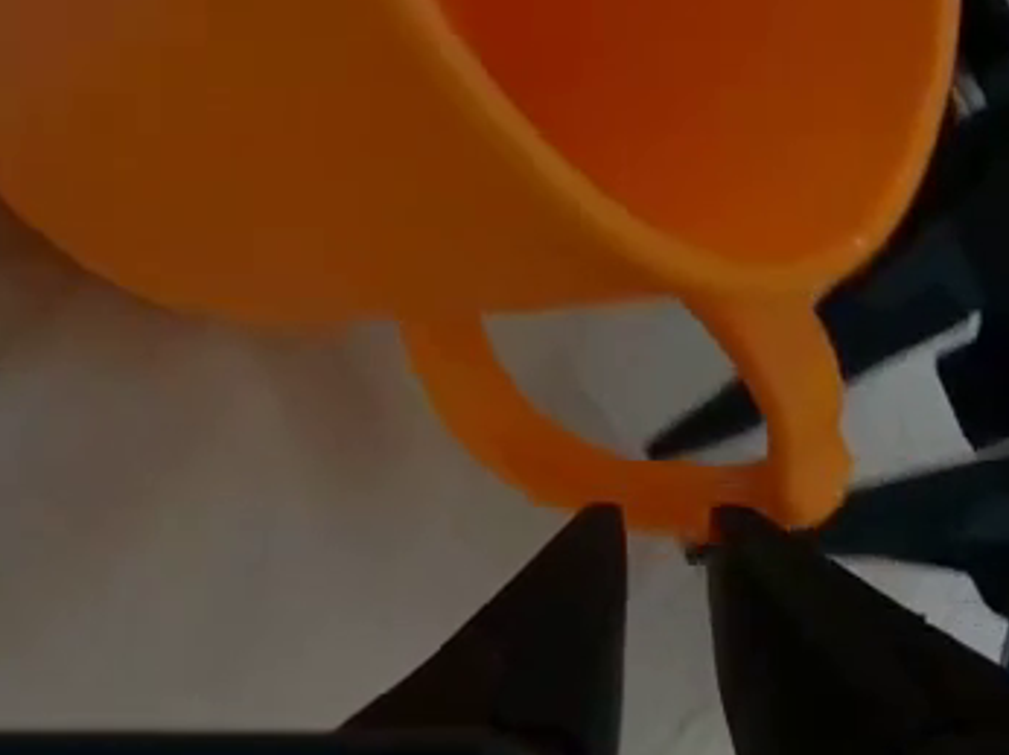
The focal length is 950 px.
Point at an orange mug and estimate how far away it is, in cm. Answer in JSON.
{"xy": [427, 88], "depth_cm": 6.5}
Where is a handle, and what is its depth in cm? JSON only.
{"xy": [570, 476], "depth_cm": 13.2}
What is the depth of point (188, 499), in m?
0.133
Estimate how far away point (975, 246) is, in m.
0.151
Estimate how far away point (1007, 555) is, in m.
0.158
